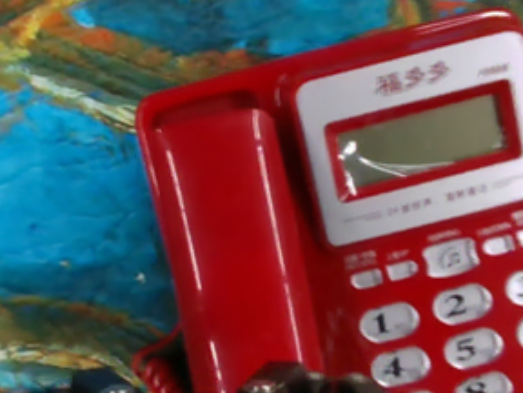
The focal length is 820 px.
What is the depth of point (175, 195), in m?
0.32
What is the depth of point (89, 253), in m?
0.37
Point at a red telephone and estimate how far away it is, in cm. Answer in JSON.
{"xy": [356, 173], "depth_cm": 32.2}
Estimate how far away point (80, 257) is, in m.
0.37
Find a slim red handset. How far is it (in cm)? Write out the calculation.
Pixel: (227, 202)
Endpoints: (169, 263), (297, 238)
Size in pixels = √((297 - 169)² + (263 - 238)²) = 130 px
True size ≈ 5.0 cm
Distance from the camera = focal length × true size / size in pixels = 820 × 5.0 / 130 = 31.5 cm
